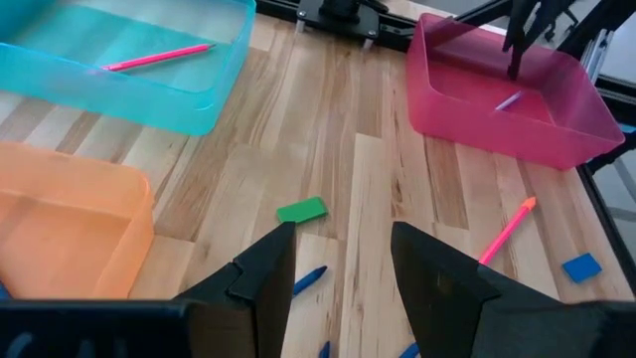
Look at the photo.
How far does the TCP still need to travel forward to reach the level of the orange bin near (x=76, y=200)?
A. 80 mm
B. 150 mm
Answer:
B
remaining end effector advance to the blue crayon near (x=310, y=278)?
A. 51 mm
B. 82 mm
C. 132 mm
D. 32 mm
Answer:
C
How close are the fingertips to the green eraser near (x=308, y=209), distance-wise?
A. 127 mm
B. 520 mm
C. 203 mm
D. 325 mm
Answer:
C
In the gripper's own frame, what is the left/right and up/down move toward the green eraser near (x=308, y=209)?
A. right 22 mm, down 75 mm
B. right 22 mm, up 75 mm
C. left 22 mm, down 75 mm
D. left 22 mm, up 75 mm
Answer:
C
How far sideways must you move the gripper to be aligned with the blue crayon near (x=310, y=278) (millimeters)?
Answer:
left 19 mm
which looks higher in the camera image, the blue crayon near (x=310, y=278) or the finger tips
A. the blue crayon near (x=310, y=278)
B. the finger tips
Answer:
B
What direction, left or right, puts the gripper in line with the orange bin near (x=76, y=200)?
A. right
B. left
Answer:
B
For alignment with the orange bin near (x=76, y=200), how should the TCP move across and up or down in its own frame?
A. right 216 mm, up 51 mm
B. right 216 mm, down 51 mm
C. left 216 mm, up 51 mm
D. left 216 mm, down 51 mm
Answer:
D
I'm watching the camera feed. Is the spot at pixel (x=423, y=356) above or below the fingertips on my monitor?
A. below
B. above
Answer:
A
